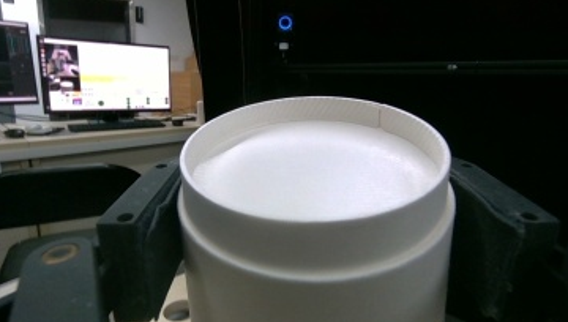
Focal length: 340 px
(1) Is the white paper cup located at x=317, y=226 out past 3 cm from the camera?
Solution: Yes.
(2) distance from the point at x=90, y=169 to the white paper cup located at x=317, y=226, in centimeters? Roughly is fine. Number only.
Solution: 96
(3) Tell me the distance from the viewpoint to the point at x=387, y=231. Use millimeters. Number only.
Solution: 63
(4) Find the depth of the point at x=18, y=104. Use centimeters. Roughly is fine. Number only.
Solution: 152
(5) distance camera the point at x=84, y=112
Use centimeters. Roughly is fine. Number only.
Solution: 167
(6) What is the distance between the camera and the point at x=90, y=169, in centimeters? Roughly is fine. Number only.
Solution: 87
